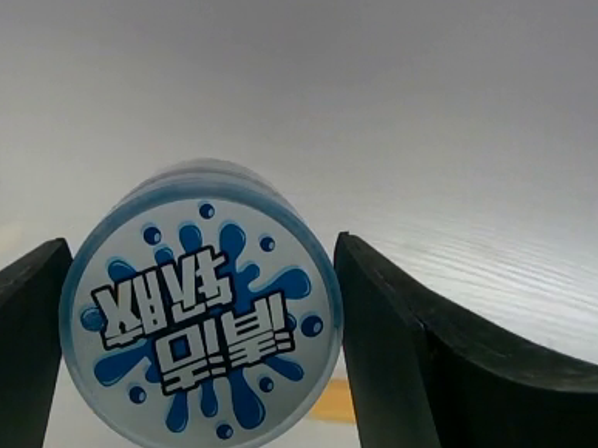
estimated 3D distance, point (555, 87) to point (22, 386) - 0.380 m.
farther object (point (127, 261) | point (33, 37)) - Point (33, 37).
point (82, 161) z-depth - 0.422 m.
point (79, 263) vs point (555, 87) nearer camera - Point (79, 263).
